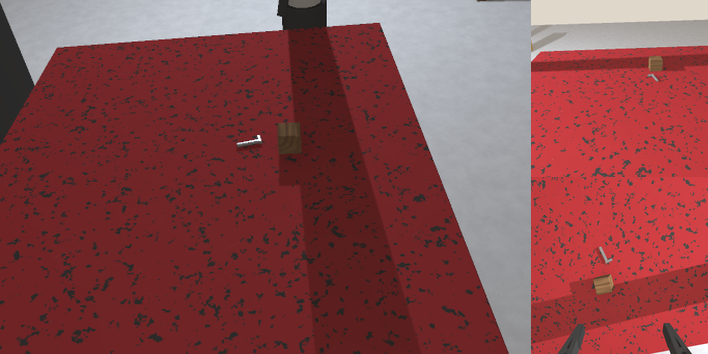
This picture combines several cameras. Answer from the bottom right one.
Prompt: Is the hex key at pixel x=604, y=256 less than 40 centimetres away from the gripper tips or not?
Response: Yes.

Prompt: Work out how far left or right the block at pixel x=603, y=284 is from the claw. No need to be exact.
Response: Left: 4 centimetres.

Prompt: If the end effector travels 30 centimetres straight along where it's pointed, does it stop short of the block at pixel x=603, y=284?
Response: No.

